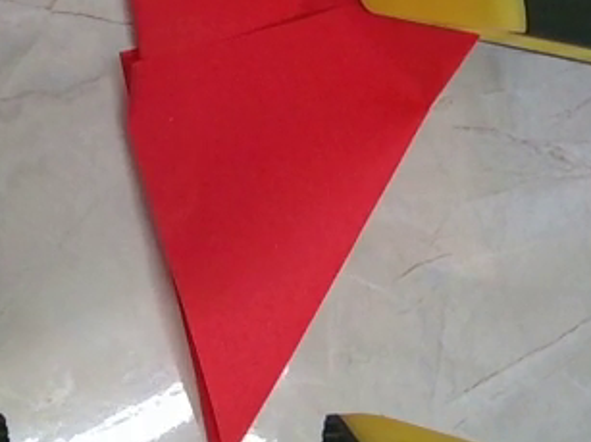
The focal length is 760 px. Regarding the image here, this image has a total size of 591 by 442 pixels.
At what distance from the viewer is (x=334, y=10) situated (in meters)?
0.184

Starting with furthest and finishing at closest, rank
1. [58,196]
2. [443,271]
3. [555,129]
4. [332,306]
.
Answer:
[555,129] → [443,271] → [332,306] → [58,196]

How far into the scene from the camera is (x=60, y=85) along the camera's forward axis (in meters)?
0.147

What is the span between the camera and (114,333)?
157mm

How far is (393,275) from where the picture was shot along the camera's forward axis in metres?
0.202

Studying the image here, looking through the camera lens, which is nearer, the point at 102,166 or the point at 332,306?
the point at 102,166

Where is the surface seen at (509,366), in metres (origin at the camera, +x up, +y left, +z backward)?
(-0.040, -0.059, -0.228)

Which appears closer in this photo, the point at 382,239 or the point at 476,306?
the point at 382,239

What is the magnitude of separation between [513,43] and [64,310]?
0.115 meters

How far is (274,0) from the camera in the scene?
0.175 metres

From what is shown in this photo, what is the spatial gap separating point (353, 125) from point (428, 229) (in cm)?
3.8

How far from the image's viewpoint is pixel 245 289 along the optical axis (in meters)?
0.173

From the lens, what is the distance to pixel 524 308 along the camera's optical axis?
0.758ft

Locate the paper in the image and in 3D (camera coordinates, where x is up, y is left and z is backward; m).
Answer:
[285,147], at (0.017, 0.002, -0.178)

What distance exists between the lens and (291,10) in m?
0.178

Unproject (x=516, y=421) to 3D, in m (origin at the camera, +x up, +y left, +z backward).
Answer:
(-0.056, -0.061, -0.231)

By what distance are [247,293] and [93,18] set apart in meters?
0.070

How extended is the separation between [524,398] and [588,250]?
0.050 m
